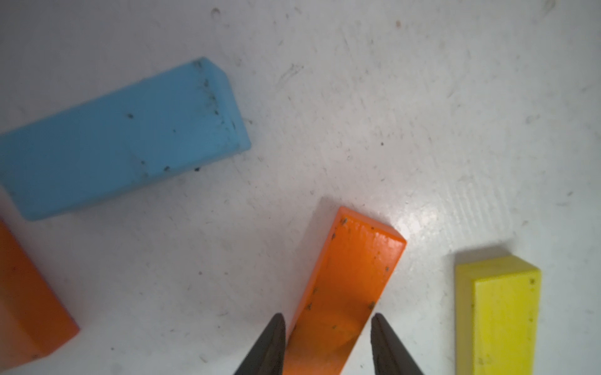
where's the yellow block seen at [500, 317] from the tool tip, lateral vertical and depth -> 0.079m to the right / 0.004m up / 0.002m back.
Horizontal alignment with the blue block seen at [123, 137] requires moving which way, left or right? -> Left.
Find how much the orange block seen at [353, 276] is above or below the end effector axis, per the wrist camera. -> 0.023m up.
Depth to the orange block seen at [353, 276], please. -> 0.086m.
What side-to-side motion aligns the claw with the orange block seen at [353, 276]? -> 0.014m to the right.
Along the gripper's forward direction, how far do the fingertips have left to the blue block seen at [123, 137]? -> 0.013m.
